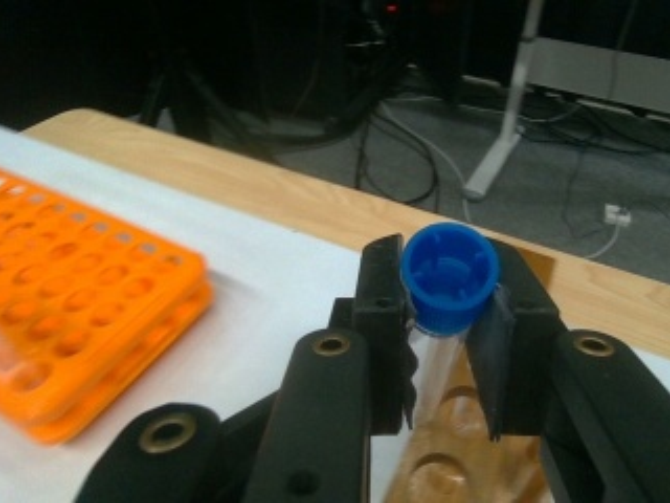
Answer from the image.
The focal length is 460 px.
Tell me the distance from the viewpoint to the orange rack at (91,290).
26.7 cm
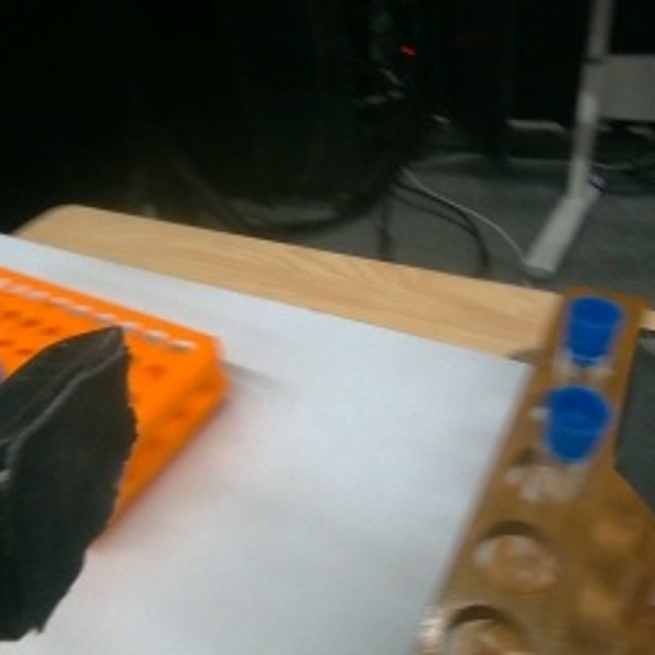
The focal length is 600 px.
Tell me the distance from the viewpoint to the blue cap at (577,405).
16.1 cm
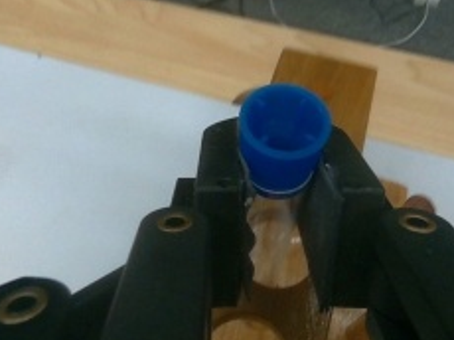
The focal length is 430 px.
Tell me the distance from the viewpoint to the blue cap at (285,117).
9.0 cm
